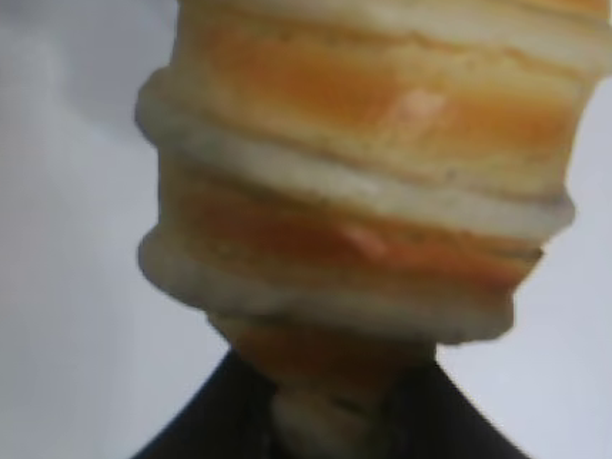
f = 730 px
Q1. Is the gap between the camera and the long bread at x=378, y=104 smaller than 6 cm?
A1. no

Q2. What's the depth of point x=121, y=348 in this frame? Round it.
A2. About 36 cm from the camera.

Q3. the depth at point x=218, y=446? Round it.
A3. About 8 cm.

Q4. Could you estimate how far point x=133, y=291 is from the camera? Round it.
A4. It's about 36 cm away.

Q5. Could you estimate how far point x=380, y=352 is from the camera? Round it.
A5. It's 9 cm away.

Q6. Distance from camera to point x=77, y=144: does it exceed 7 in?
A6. yes

